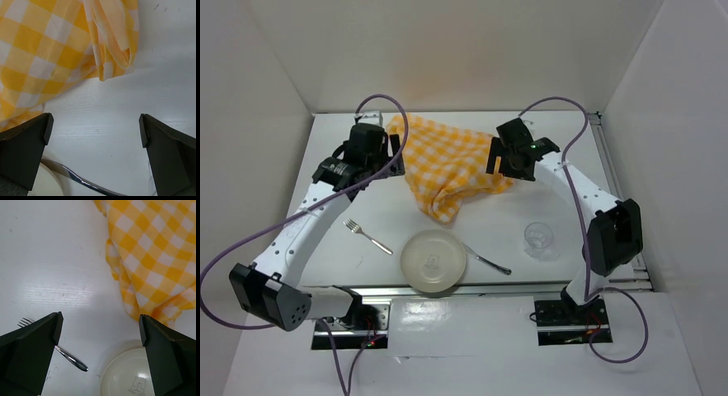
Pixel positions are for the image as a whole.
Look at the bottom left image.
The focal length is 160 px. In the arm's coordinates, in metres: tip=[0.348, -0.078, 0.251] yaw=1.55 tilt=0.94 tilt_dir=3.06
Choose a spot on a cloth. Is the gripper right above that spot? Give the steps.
Cloth: at (171, 253)
Where the gripper would land: (94, 311)
Offset right in the image ≈ 0.145 m
Offset up in the image ≈ 0.117 m
Image right, in the arm's axes = (cos(yaw), sin(yaw)) = (cos(1.55), sin(1.55)) = (0.021, 1.000)
Image up, in the arm's axes = (-sin(yaw), cos(yaw)) = (-1.000, 0.021)
Move = offset right × image right + offset up × image up = 0.145 × (0.021, 1.000) + 0.117 × (-1.000, 0.021) = (-0.114, 0.147) m
Target = tip + move = (0.348, -0.078) + (-0.114, 0.147) = (0.234, 0.069) m
Length of the move = √((-0.114)² + 0.147²) = 0.186 m
Lined up (within 0.02 m)? 0.186 ≥ 0.02, so no
